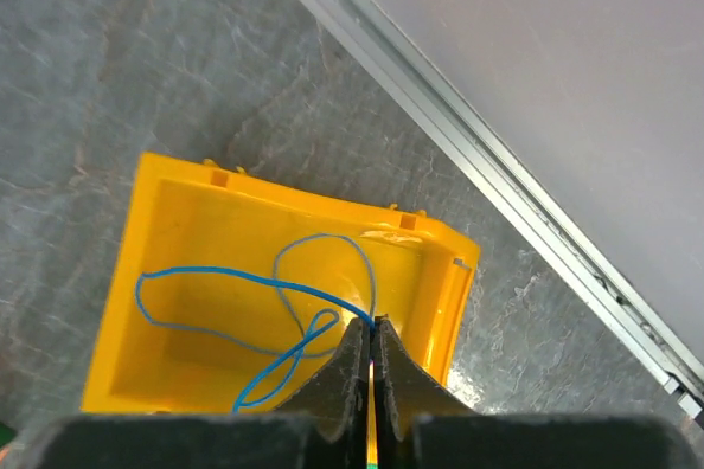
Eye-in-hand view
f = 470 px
Question: Would lining up on the yellow bin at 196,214 mean heading right? Return JSON.
Answer: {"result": false}

Question: How far should the end effector advance along its axis to be level with the yellow bin? (in mm) Return JSON.
Answer: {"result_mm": 119}

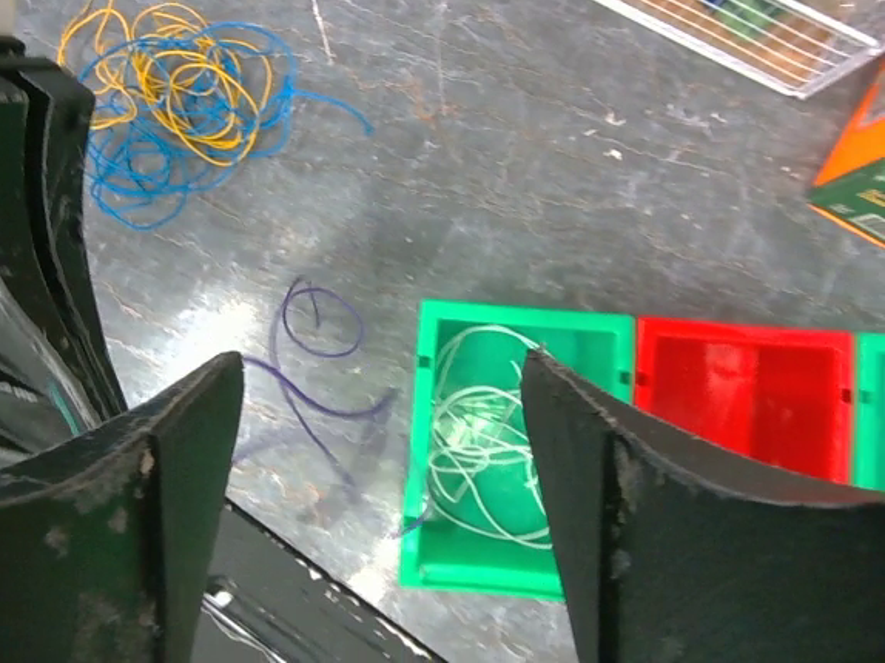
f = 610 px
Question: Would lining up on the green plastic bin at 444,558 mean heading right? Return JSON.
Answer: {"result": true}

Question: How far should the end effector advance along its axis to be level with the green plastic bin at 444,558? (in mm) Return JSON.
Answer: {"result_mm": 28}

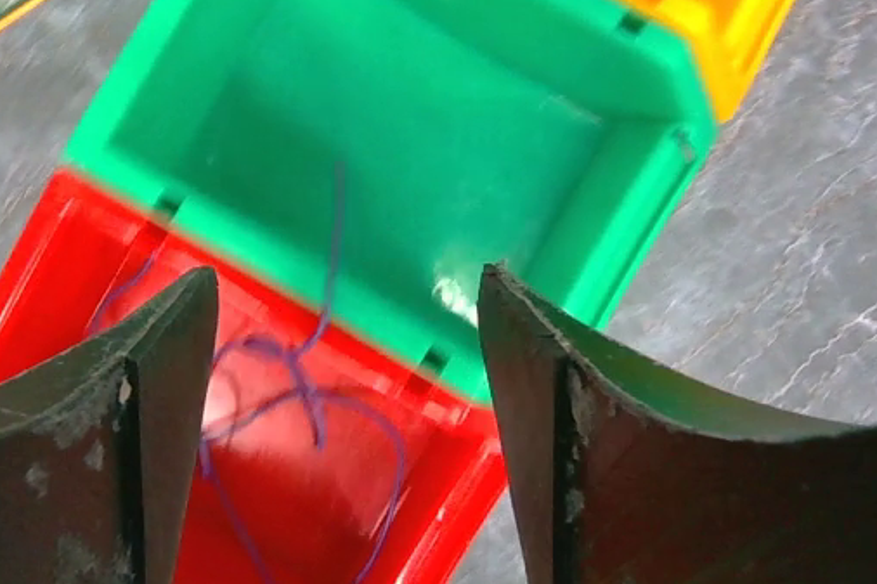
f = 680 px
Question: Would lining up on the green plastic bin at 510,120 mean heading right? Return JSON.
Answer: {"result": true}

Question: How far should the end effector advance along its axis to be level with the green plastic bin? (in mm) Return JSON.
Answer: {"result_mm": 114}

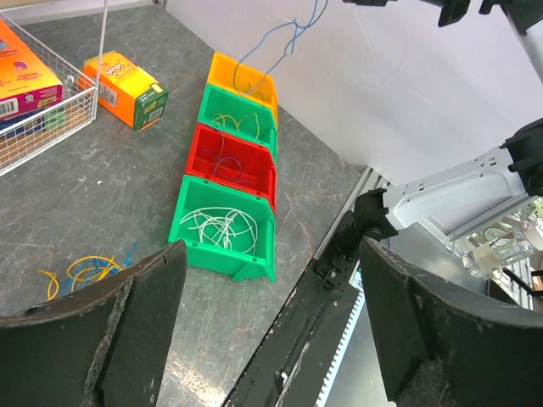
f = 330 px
Question: Would lining up on the orange box at 30,88 mean heading right? Return JSON.
Answer: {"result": false}

Question: How far should the end effector advance along its axis to be level with the orange box at 30,88? (in mm) Return JSON.
Answer: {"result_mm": 303}

